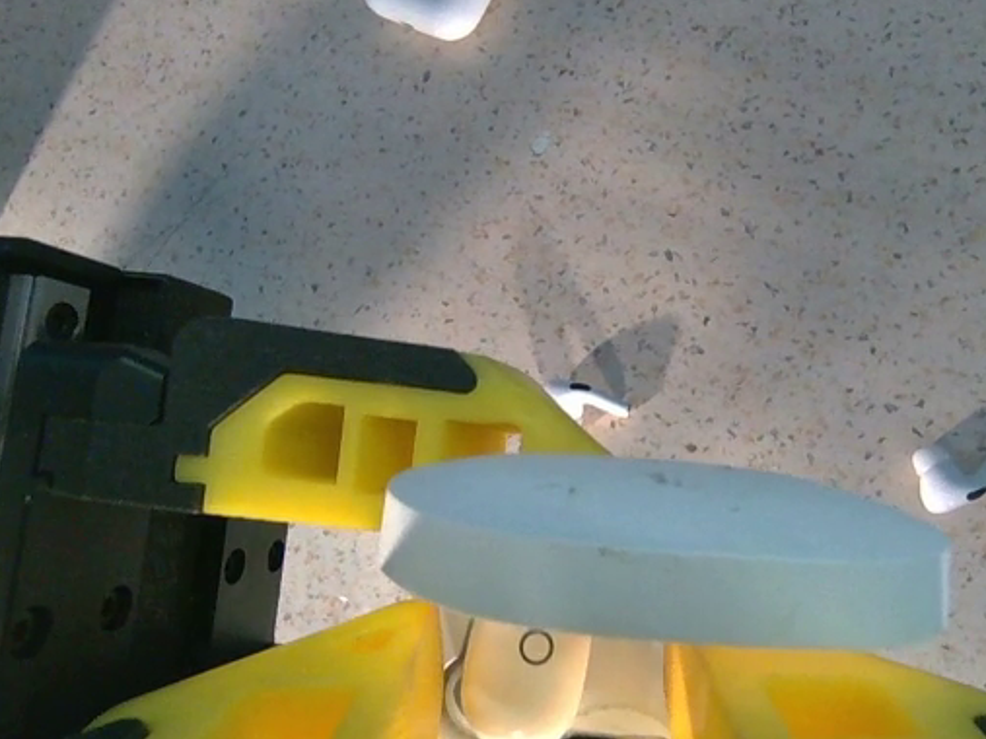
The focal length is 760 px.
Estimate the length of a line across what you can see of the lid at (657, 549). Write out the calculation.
Actual size ≈ 5.4 cm
Endpoints: (381, 522), (950, 578)
Apparent size = sqrt((950 - 381)^2 + (578 - 522)^2) = 572 px
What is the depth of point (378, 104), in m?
0.34
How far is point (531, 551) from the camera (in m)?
0.06
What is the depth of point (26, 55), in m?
0.41
